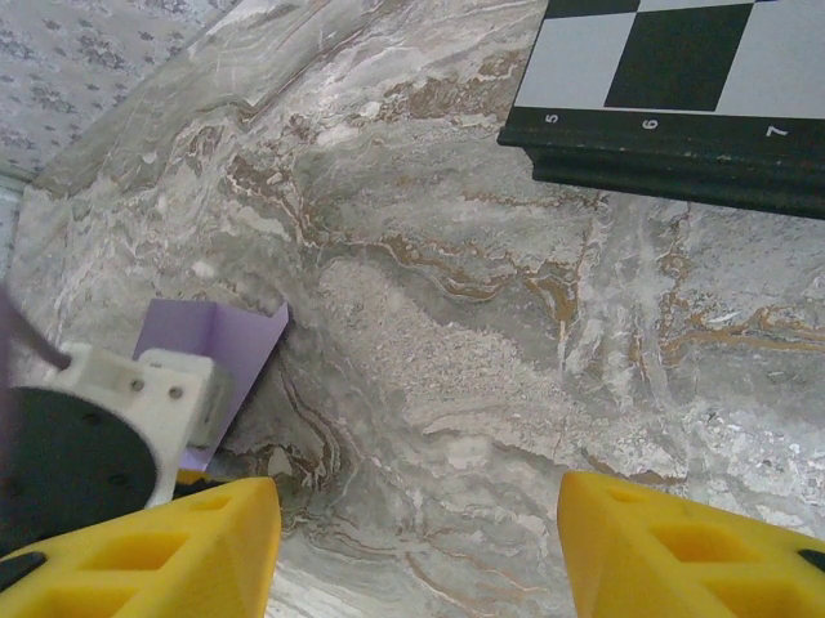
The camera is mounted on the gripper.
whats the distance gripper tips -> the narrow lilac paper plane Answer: 0.293 m
